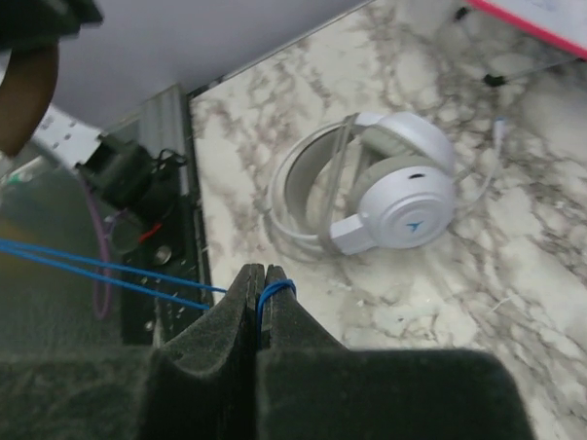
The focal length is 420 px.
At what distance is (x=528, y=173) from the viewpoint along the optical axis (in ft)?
1.493

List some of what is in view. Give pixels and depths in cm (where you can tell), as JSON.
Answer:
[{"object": "blue cord", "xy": [110, 266]}, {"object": "white headphones", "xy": [392, 193], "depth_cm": 39.8}]

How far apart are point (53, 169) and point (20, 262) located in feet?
0.686

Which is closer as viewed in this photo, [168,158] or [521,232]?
[521,232]

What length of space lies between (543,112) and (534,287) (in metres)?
0.210

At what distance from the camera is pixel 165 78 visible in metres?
0.793

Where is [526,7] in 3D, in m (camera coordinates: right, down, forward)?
(0.178, -0.163, 0.325)

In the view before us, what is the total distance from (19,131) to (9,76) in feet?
0.099

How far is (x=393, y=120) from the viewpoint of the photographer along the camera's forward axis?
436 millimetres

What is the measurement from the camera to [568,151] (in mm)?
449

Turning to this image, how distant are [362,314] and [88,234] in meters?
0.496

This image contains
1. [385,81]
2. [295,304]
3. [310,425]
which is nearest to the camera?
[310,425]

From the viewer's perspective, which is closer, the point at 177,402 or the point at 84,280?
the point at 177,402

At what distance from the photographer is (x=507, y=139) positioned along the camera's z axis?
0.484 metres

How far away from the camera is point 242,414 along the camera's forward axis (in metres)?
0.060

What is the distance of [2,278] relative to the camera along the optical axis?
744mm

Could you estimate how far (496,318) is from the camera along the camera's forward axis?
39.9 cm

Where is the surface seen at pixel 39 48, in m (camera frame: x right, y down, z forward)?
(-0.137, -0.093, 0.222)
